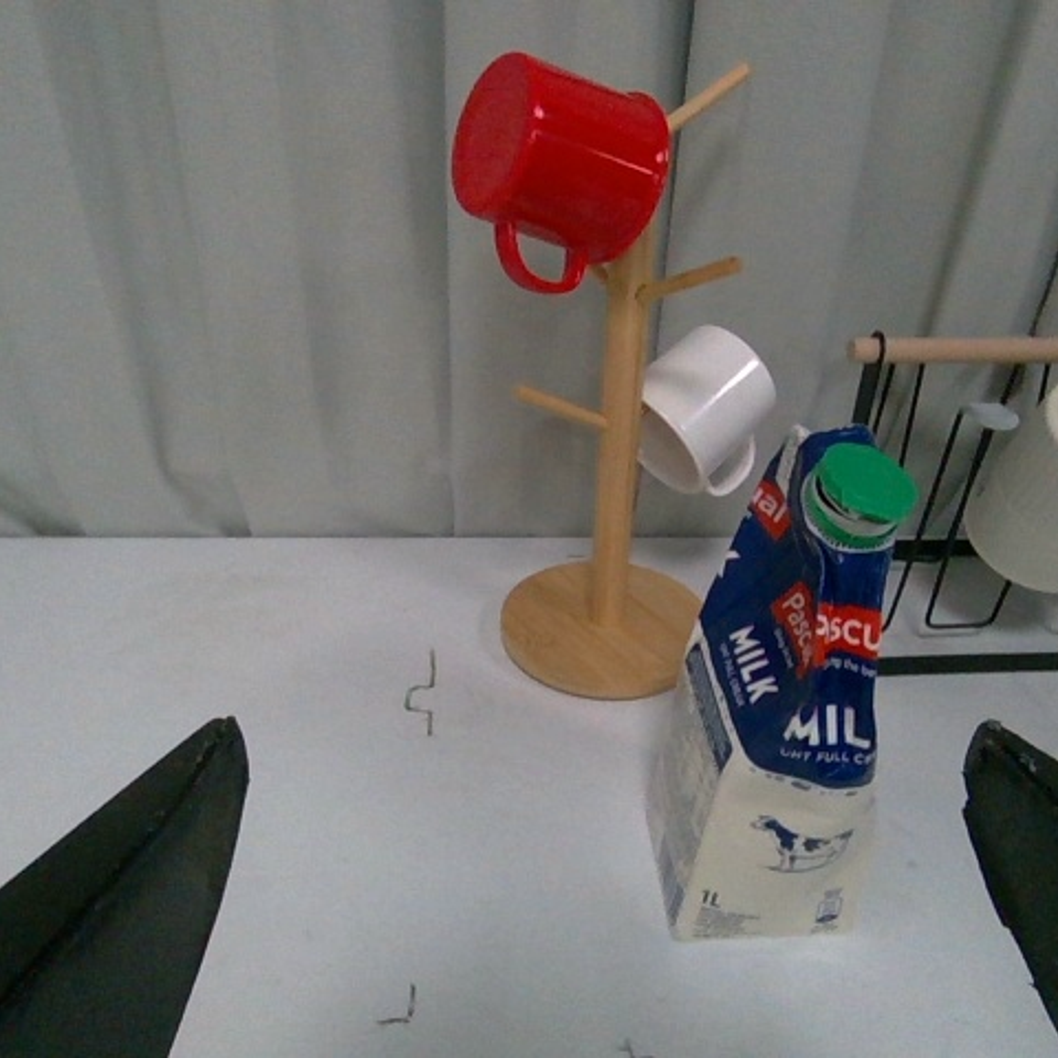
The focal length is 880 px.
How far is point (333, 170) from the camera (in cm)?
47.2
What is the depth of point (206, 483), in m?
0.606
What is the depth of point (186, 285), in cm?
51.7
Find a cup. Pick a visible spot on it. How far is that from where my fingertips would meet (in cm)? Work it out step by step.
Where the fingertips would meet: pixel (586, 729), depth ≈ 10.2 cm
Cup: pixel (560, 155), depth ≈ 34.9 cm
Forward = object depth - fingertip depth = 34.9 - 10.2 = 24.7 cm
Right of the fingertips ≈ 1.2 cm
Down from the fingertips ≈ -17.6 cm
Distance = √(forward² + right² + down²) = √(24.7² + 1.2² + (-17.6)²) = 30.4 cm
